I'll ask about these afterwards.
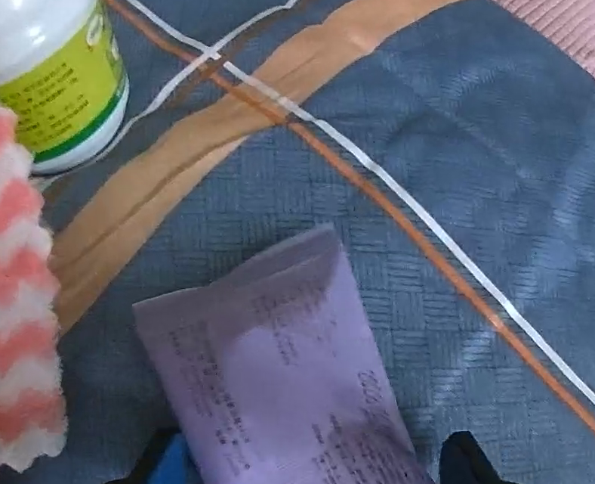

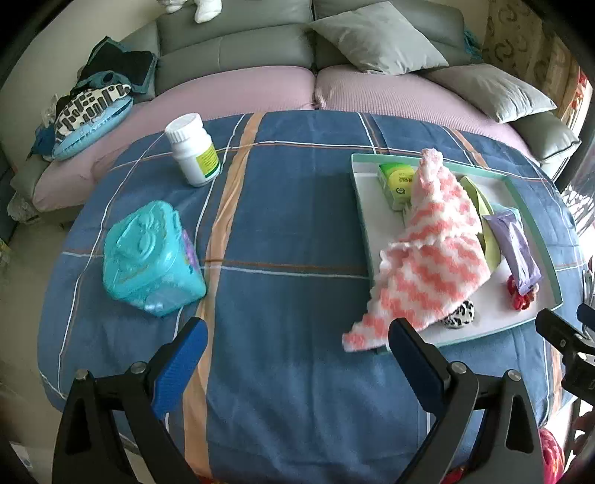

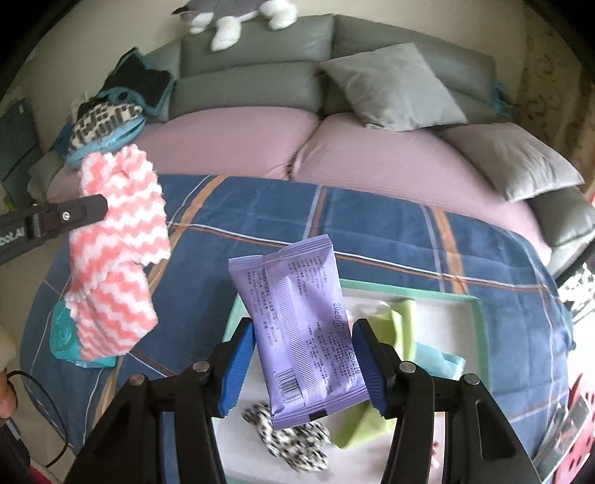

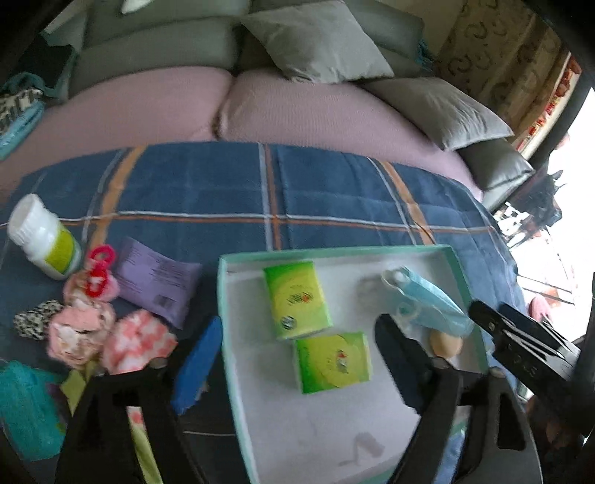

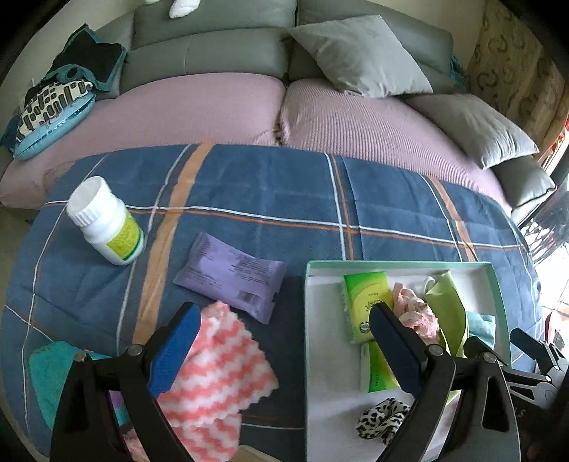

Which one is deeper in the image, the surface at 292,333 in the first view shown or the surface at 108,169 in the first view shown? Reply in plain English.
The surface at 108,169 in the first view shown, I'd say.
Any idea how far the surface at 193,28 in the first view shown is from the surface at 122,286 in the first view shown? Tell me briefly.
It's about 111 mm.
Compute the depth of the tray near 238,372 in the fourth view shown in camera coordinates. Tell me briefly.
169 mm or so.
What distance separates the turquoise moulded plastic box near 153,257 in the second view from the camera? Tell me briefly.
Maybe 146 mm.
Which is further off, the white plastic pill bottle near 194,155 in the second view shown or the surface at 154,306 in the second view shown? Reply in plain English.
Probably the white plastic pill bottle near 194,155 in the second view shown.
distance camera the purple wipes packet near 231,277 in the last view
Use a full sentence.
The purple wipes packet near 231,277 in the last view sits about 198 mm away.
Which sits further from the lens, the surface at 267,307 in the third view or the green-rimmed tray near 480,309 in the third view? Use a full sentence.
The green-rimmed tray near 480,309 in the third view lies farther out.
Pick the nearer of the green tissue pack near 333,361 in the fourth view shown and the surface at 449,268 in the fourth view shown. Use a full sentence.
It looks like the green tissue pack near 333,361 in the fourth view shown is nearer.
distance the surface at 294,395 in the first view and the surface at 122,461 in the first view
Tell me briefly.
Best guess: 52 mm.
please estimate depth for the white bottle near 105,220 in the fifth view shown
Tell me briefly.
About 153 mm.
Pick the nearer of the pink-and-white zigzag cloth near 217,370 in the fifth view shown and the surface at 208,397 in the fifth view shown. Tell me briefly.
The surface at 208,397 in the fifth view shown.
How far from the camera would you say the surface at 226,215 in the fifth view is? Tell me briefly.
That's 242 mm.
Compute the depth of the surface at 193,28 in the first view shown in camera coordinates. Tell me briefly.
Close to 175 mm.
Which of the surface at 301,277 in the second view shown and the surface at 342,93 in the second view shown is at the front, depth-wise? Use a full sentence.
The surface at 301,277 in the second view shown is in front.
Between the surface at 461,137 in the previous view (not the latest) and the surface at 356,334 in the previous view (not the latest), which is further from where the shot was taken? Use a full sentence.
My answer is the surface at 461,137 in the previous view (not the latest).
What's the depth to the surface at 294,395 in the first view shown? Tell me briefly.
The depth is 110 mm.
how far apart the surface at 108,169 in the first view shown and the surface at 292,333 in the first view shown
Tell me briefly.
84 mm or so.
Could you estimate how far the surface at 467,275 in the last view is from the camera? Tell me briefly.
It's roughly 225 mm from the lens.
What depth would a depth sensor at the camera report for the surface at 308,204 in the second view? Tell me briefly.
I'd say 261 mm.
